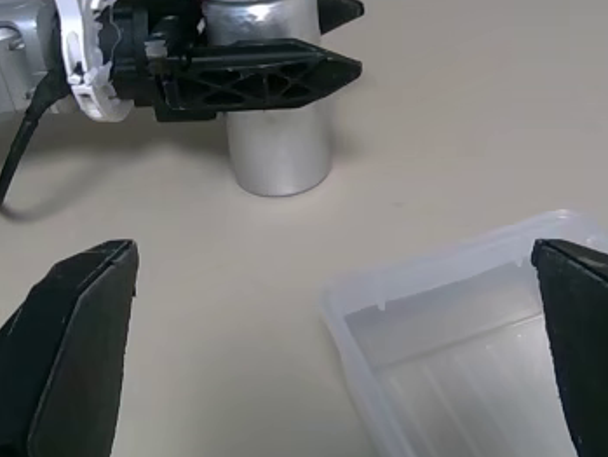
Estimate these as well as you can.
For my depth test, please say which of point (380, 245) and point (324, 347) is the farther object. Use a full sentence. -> Of point (380, 245) and point (324, 347), the camera is farther from point (380, 245).
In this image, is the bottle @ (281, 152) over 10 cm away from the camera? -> yep
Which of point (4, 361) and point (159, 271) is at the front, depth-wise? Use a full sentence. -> In the depth comparison of point (4, 361) and point (159, 271), the closer one is point (4, 361).
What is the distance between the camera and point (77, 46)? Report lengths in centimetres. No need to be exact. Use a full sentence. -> The image puts point (77, 46) at a depth of 29 cm.
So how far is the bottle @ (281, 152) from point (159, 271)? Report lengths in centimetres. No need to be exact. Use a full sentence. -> From the bottle @ (281, 152) to point (159, 271) it is 8 cm.
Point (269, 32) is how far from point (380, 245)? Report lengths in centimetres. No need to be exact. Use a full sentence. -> A string stretched from point (380, 245) to point (269, 32) would measure 10 cm.
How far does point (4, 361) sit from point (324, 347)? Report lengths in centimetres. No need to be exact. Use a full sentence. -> The 3D distance between point (324, 347) and point (4, 361) comes to 19 cm.
